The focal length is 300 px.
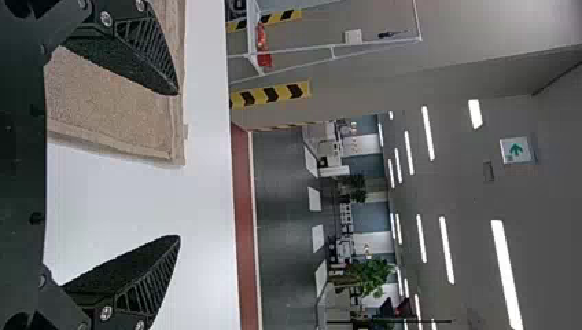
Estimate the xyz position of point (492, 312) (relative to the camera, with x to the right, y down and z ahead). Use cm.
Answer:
(270.3, 204.7, 405.8)

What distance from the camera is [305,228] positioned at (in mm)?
5959

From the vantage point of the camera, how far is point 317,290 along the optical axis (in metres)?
6.552

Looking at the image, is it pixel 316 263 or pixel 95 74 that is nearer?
pixel 95 74

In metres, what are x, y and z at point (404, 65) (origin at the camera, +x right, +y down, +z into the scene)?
(0.765, -0.692, 2.088)

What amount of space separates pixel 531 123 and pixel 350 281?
6.791 meters

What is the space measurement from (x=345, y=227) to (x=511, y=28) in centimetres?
1053.7

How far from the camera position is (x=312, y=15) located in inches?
91.46

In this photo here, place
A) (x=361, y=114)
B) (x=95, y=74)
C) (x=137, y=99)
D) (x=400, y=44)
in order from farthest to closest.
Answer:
(x=361, y=114)
(x=400, y=44)
(x=137, y=99)
(x=95, y=74)

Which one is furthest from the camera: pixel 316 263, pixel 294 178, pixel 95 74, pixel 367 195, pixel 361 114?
pixel 367 195

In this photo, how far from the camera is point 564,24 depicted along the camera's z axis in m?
1.914

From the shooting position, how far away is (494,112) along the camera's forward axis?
3.381m

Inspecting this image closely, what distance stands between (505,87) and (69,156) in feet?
9.787

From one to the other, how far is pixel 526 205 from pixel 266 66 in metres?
2.847

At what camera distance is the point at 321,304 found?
6527 mm

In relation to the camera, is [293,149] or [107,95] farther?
[293,149]

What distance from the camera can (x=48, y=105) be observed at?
0.250 meters

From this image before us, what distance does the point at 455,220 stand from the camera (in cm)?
525.9

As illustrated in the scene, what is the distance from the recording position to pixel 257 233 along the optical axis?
327.6 centimetres

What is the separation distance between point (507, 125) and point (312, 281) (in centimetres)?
439.2

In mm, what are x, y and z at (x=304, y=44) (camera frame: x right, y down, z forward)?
(66, -915, 2289)

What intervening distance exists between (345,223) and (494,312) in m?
8.018
